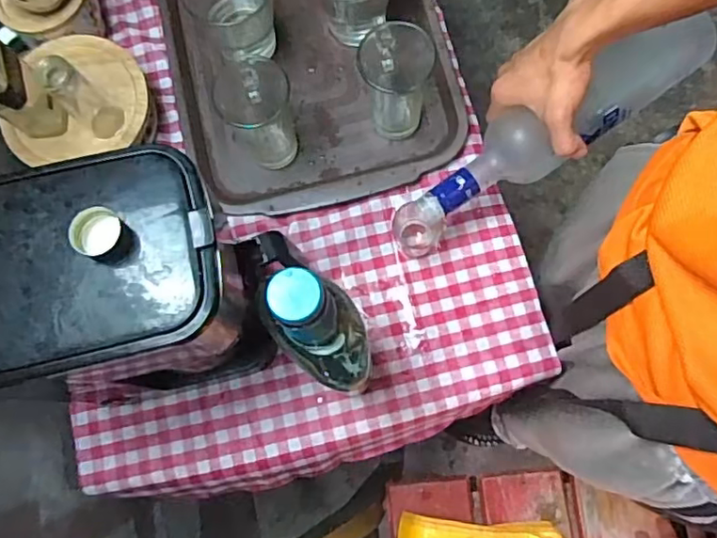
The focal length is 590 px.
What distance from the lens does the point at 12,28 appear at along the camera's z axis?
24.02 inches

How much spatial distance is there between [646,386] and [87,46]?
2.010 ft

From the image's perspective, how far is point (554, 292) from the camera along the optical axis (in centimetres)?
59.7

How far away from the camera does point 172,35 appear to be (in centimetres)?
67.4

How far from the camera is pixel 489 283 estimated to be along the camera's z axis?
1.972ft

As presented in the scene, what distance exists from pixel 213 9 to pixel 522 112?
36.2 centimetres

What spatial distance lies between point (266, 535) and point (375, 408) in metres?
0.689

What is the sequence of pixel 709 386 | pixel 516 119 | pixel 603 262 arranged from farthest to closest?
pixel 516 119
pixel 603 262
pixel 709 386

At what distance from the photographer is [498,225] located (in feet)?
2.015

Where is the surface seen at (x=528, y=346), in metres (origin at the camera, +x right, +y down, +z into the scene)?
(0.169, 0.077, 0.584)

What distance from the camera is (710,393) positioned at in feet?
1.124

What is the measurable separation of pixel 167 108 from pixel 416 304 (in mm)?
353

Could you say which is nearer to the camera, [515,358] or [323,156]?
[515,358]

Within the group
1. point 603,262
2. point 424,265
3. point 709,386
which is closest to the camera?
point 709,386

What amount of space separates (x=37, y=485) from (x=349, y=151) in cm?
44.2

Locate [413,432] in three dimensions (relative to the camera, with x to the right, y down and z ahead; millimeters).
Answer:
(56, 166, 595)

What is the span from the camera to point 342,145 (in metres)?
0.640

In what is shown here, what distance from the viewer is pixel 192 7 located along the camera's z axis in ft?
2.169

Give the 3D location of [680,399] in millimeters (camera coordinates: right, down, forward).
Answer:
(207, 84, 378)

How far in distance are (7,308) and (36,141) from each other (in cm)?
30.5

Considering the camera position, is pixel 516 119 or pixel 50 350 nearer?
pixel 50 350

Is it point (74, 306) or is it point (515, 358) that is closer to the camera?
point (74, 306)

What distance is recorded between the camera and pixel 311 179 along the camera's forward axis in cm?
63.3
